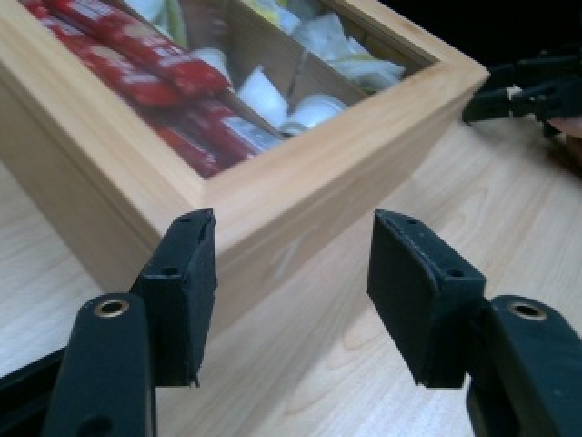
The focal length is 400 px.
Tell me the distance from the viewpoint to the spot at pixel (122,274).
14.6 centimeters.
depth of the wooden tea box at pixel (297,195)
13.5 centimeters.
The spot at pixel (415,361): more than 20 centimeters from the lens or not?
Nope.
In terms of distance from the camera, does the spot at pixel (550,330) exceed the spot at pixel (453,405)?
Nope.
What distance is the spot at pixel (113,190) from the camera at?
11.5 centimeters.
